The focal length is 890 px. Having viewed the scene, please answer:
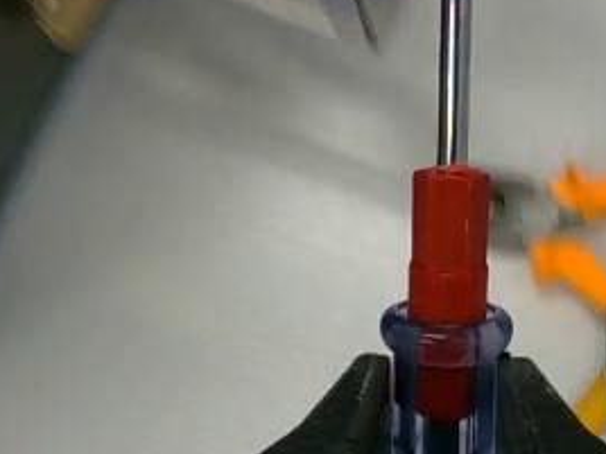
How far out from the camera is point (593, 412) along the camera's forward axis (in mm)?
302

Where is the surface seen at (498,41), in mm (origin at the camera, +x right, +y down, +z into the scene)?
(78, -74, 348)

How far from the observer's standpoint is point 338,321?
0.340 metres

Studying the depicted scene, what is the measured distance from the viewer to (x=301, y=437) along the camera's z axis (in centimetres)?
10.6

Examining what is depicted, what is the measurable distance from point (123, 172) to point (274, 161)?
62 mm

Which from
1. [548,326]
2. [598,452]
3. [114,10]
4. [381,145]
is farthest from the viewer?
[114,10]

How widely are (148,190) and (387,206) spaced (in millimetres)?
97

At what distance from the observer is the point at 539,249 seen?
317 mm

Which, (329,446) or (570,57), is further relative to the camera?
(570,57)

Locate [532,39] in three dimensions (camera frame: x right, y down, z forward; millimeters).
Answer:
(91, -74, 345)

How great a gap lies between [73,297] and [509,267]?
0.563ft

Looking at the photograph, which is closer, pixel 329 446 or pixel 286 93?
pixel 329 446

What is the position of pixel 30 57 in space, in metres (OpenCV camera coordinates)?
(-0.104, -0.065, 0.366)

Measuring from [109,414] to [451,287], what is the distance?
0.251 meters

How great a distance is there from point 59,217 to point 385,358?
0.855 ft

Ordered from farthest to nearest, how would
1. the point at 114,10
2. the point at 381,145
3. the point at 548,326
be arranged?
the point at 114,10
the point at 381,145
the point at 548,326

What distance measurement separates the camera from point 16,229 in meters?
0.380

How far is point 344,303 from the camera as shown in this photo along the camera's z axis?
341 mm

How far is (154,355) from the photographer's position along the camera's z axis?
1.163ft

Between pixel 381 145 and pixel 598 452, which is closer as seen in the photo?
pixel 598 452

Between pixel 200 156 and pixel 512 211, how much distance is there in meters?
0.126

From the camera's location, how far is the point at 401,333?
0.134 meters

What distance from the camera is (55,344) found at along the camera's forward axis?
365 mm
